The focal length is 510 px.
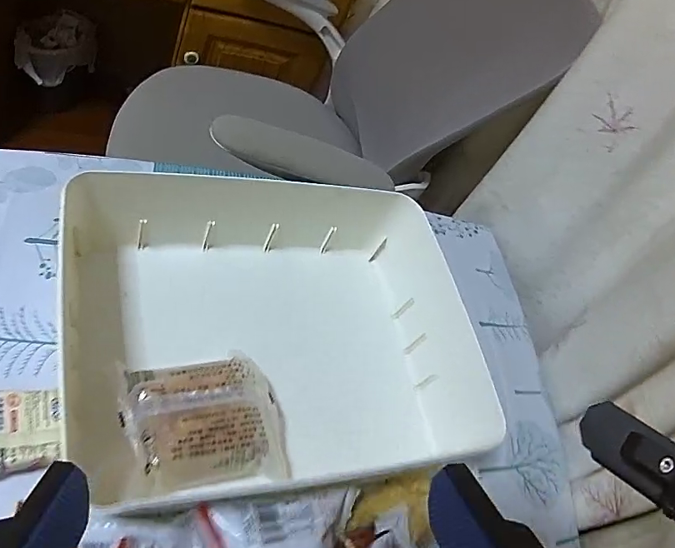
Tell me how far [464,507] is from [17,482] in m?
0.322

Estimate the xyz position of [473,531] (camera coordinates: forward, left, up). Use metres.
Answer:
(0.089, -0.028, -0.049)

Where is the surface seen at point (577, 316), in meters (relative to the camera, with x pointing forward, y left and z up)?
(0.570, -0.290, -0.042)

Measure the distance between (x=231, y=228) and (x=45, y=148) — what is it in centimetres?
116.2

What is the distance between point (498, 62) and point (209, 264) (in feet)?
1.568

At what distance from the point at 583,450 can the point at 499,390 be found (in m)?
0.121

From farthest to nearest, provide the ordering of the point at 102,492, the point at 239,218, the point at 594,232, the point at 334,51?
the point at 334,51, the point at 594,232, the point at 239,218, the point at 102,492

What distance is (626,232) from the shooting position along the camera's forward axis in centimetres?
52.0

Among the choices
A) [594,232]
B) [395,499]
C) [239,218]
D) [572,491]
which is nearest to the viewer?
[395,499]

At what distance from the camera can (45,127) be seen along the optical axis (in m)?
1.331

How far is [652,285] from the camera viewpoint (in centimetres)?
44.6

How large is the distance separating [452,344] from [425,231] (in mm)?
108

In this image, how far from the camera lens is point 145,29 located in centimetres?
141.8

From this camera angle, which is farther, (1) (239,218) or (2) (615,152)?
(2) (615,152)

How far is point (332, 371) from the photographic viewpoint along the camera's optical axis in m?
0.445

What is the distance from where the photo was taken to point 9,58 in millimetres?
1162

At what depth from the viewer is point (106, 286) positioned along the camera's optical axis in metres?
0.394

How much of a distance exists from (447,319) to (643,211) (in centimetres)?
27.6

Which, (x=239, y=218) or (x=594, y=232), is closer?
(x=239, y=218)

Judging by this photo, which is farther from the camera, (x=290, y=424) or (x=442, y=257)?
(x=442, y=257)

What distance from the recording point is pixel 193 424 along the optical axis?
32.1 centimetres

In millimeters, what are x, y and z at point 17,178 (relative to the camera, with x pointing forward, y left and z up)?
(424, 304, 102)

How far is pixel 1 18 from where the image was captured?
1.022 metres
